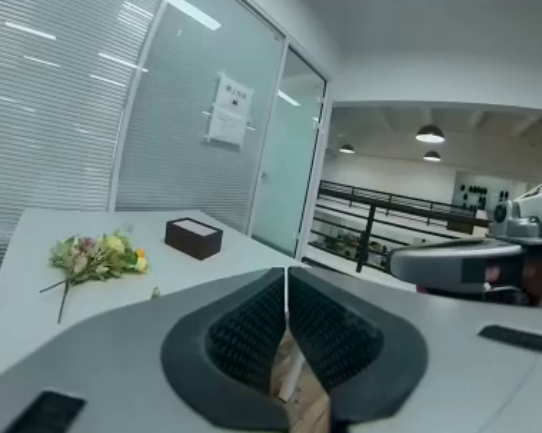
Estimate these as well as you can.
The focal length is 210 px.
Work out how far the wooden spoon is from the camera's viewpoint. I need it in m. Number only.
Wooden spoon not found.
The open dark box is how far from the camera? I need it in m. Number only.
0.81
